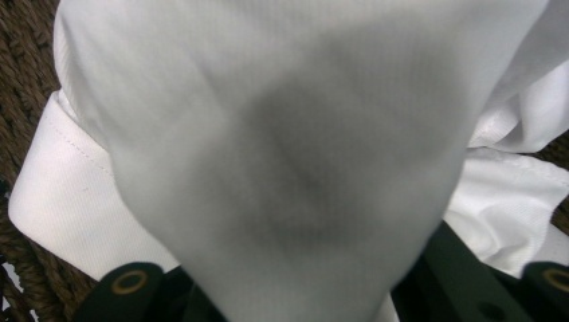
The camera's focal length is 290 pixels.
Q: For this image, determine the depth of the surface at (43,189). [inches] Digits only.
A: 4.3
Q: camera to the basket weave at (26,74) distance pls
[inches] Digits only.
A: 5.2
Q: Is the gap between the camera and the surface at (47,42) smaller than 3.8 inches? Reply YES or NO.
A: NO
Q: Can you tell how much farther the camera is from the surface at (28,75) than from the surface at (442,244) (inches)? Digits only.
A: 2.6
Q: Along the viewing direction, how far away is the surface at (518,239) (inches)? Digits only.
A: 4.4
Q: How do the surface at (26,113) and the surface at (524,223) compare, which is closer to the camera?
A: surface at (524,223)
Q: how far away is the basket weave at (26,74) from the surface at (518,239)
[inches] Digits only.
A: 8.7
Q: Estimate the real-world distance between the surface at (26,113) and the surface at (28,75). [inches] Digits only.
A: 0.7
